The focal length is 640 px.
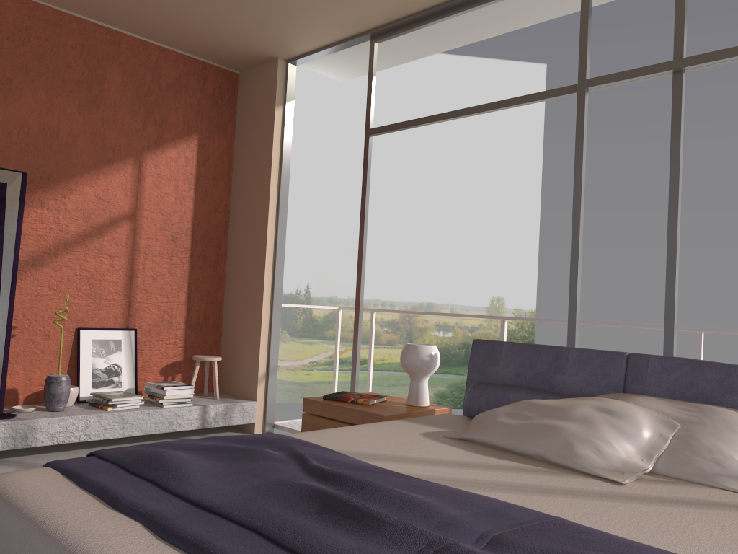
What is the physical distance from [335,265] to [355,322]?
17.7 meters

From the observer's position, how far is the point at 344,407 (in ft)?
11.1

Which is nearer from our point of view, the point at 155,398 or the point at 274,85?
the point at 155,398

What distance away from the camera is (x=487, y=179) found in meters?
23.1

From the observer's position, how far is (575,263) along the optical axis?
351 centimetres

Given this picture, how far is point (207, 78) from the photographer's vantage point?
5.58m

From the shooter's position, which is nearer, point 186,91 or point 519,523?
point 519,523

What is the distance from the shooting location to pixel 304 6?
4.45 m

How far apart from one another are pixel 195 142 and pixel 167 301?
139 cm

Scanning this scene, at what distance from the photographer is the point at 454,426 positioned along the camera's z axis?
295 centimetres

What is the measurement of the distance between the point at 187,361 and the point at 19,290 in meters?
1.46

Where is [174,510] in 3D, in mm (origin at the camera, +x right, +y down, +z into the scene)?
(-470, 563, 1542)

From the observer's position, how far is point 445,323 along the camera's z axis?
22.7 meters

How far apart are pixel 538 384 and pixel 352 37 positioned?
3.11 meters

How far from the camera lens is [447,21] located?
4.56 m

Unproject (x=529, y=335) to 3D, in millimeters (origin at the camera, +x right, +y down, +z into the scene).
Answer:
(5769, 2087, 22993)

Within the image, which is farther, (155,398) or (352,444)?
(155,398)

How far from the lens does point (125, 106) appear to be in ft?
16.6

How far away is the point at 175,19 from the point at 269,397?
303 centimetres

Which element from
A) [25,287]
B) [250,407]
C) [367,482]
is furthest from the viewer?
[250,407]

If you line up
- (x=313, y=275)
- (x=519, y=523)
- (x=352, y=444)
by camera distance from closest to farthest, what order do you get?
(x=519, y=523)
(x=352, y=444)
(x=313, y=275)

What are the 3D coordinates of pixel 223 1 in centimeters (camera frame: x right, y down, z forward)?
(-102, -191, 445)

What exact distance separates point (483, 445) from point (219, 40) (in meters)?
3.97
